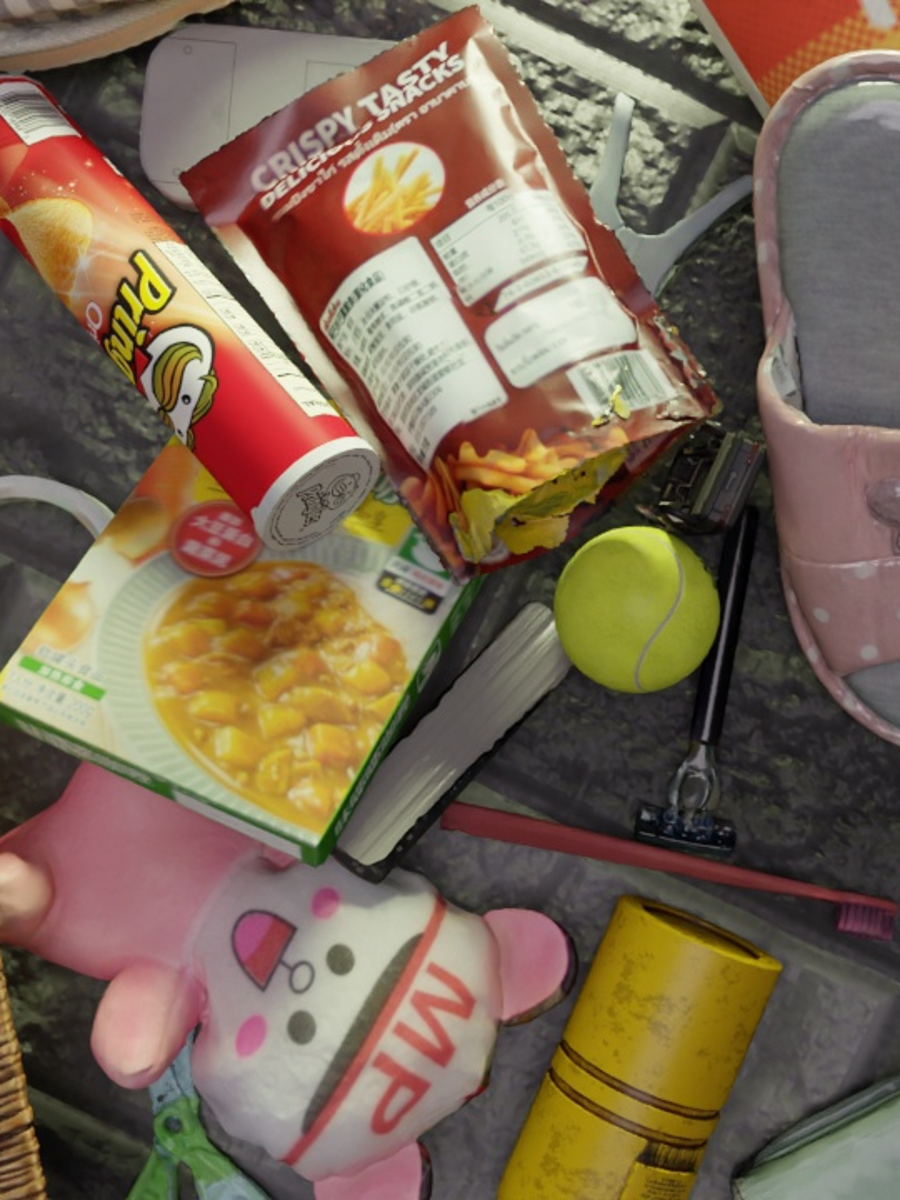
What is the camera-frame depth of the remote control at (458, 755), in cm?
59.3
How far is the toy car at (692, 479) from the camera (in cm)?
59.1
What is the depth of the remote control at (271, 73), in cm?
62.4
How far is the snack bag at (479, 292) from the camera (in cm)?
57.7
